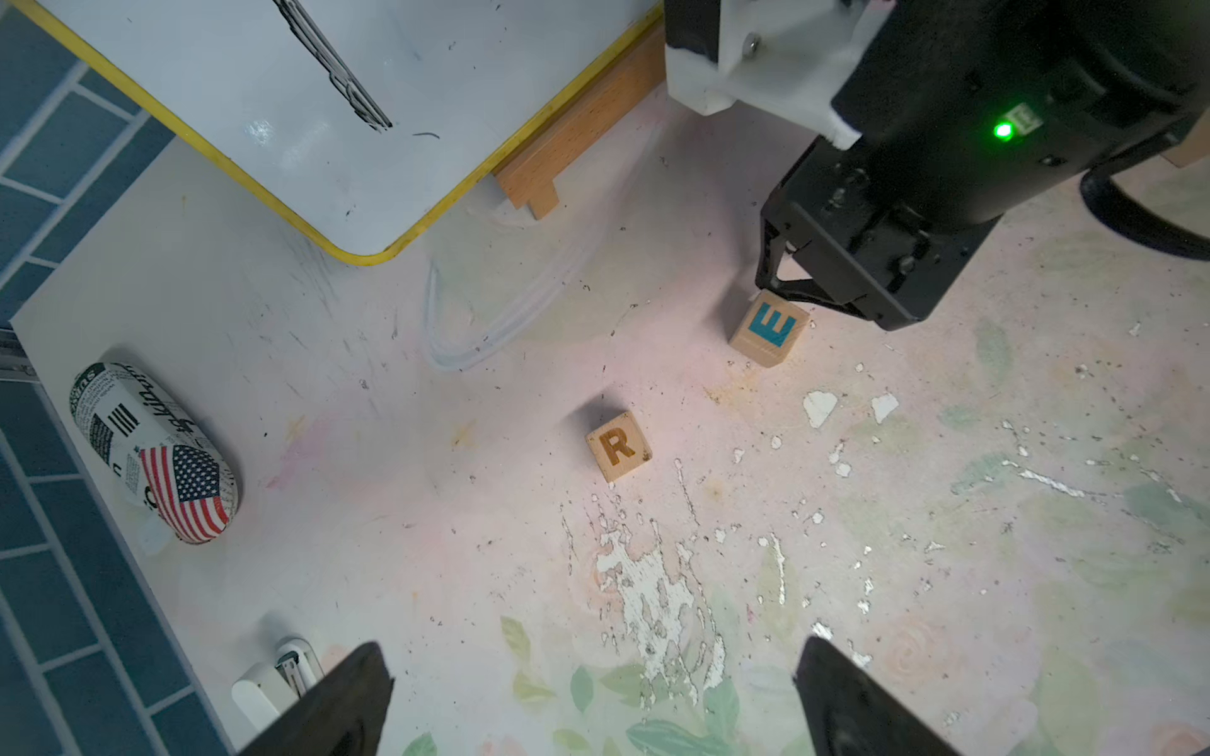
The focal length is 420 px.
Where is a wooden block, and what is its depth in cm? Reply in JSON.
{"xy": [619, 447], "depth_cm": 24.5}
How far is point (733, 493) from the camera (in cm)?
26.2
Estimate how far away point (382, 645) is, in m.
0.303
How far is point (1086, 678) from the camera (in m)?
0.229
